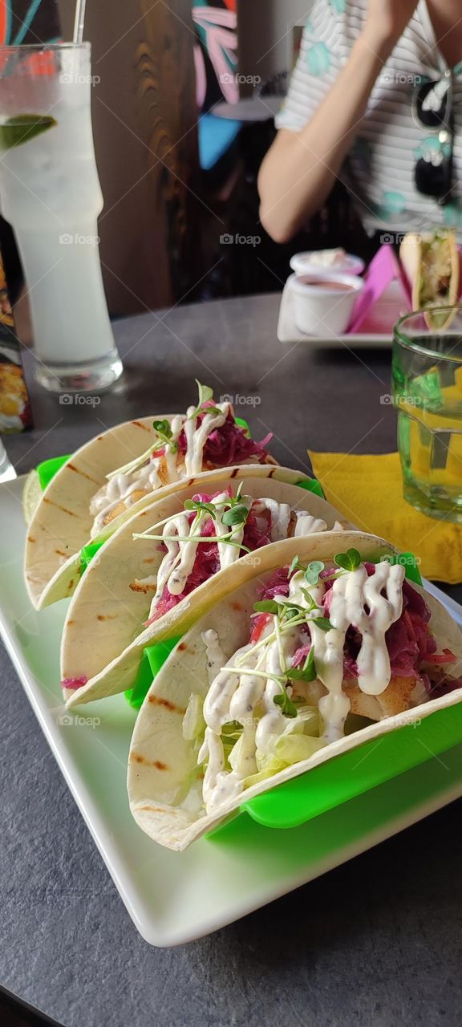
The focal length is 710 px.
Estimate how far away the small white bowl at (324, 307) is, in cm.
59.4
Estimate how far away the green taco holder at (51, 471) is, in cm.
39.8
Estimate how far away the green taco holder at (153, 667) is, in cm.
26.8
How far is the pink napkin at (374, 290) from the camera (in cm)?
63.2
